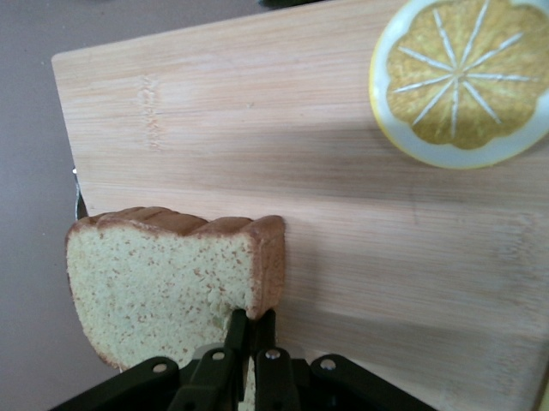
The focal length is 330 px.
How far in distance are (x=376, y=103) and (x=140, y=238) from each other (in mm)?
123

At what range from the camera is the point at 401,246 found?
0.425 feet

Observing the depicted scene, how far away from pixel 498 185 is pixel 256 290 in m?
0.098

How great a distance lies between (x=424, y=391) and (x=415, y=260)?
6.2 cm

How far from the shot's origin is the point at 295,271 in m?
0.154

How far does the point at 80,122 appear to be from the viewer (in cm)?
18.9

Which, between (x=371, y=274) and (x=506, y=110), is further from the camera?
(x=371, y=274)

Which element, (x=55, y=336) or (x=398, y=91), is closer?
(x=398, y=91)

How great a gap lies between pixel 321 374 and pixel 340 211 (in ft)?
0.202

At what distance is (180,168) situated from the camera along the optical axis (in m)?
0.167

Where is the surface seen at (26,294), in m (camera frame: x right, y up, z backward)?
(-0.225, -0.079, -0.295)

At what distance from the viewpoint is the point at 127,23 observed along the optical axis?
0.169 meters

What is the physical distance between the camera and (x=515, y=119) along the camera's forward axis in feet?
0.332

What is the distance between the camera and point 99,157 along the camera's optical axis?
0.190 m

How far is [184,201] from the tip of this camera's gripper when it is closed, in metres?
0.073

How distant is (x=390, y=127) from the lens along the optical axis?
11.7cm

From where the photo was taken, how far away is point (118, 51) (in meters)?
0.163

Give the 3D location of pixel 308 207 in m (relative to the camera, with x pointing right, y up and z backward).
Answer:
(0.014, 0.000, -0.142)

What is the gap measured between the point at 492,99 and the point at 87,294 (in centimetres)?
21.8

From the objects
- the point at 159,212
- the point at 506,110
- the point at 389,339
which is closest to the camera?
the point at 506,110

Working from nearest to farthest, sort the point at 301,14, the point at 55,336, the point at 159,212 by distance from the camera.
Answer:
the point at 301,14
the point at 159,212
the point at 55,336

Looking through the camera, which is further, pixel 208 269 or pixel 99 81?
pixel 99 81

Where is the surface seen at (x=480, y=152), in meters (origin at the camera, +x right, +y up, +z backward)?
(0.067, 0.018, -0.108)

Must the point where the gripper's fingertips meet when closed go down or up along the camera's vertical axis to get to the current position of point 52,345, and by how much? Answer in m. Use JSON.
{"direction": "down", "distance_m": 0.067}

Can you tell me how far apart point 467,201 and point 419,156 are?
2.3 cm

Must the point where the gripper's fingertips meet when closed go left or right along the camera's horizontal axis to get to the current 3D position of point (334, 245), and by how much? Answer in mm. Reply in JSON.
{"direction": "right", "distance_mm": 35}

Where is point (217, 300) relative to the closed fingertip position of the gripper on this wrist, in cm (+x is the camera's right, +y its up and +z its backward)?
(-1.6, 1.7, 1.3)
